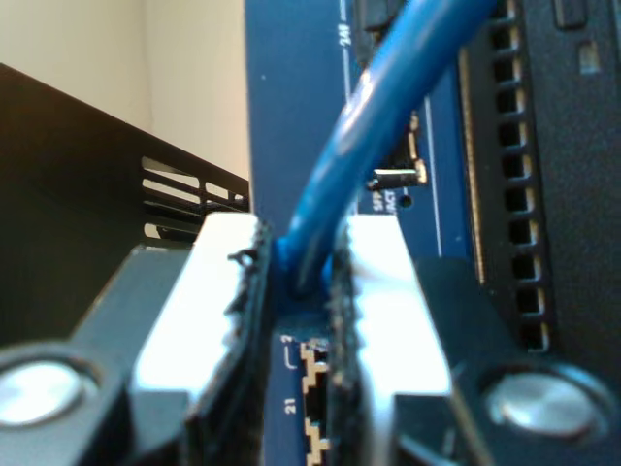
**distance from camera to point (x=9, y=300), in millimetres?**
263 millimetres or so.

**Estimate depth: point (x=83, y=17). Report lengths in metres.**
Approximately 2.762 metres.

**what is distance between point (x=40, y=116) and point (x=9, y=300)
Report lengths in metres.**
approx 0.094 metres

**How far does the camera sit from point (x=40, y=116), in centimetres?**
It's 29.7 centimetres away.

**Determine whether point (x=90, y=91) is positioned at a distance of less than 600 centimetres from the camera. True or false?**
True.

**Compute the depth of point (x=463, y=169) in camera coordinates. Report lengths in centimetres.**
Depth: 11.6 centimetres.

